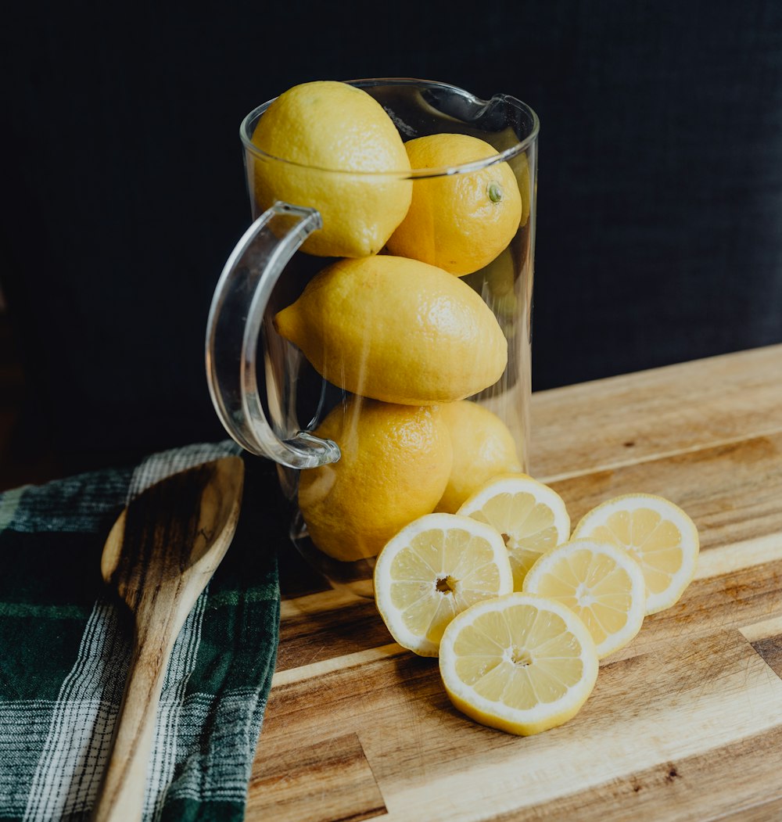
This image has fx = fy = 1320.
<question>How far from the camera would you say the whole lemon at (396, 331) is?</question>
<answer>approx. 51 centimetres</answer>
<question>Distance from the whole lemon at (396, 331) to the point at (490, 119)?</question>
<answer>approx. 12 centimetres</answer>
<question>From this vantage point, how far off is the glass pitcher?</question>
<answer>approx. 51 centimetres</answer>
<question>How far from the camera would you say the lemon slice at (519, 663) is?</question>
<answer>approx. 51 centimetres</answer>
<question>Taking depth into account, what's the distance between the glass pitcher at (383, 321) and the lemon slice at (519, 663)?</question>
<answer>approx. 14 centimetres</answer>
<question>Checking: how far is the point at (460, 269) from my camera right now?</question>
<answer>approx. 54 centimetres</answer>
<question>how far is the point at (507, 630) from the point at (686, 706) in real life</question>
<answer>approx. 8 centimetres</answer>
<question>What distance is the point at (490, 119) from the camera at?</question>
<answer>approx. 57 centimetres</answer>
